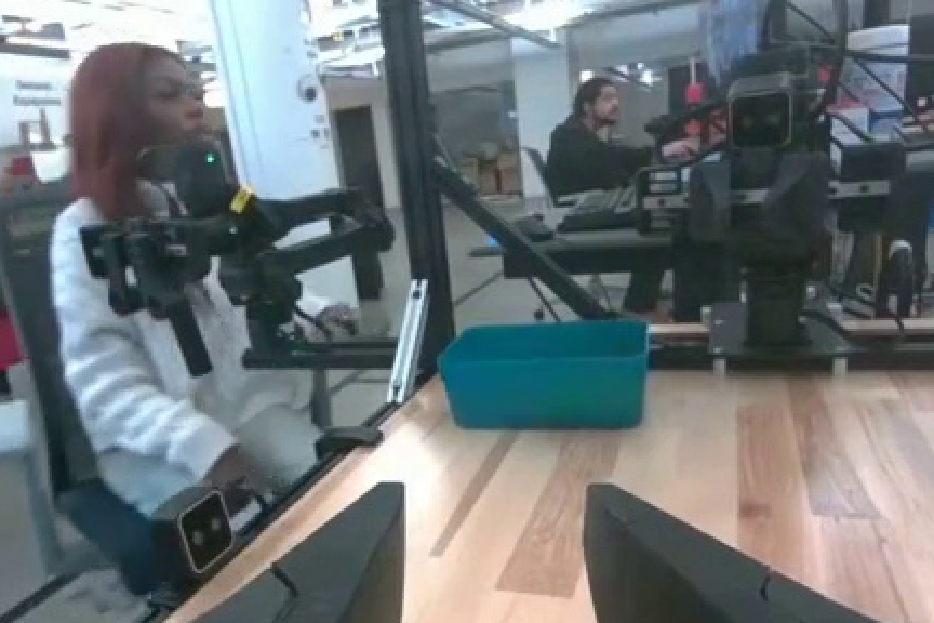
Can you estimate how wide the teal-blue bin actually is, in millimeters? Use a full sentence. The width of the teal-blue bin is 175 mm.
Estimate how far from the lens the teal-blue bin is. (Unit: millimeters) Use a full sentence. The camera's distance to the teal-blue bin comes out to 606 mm.
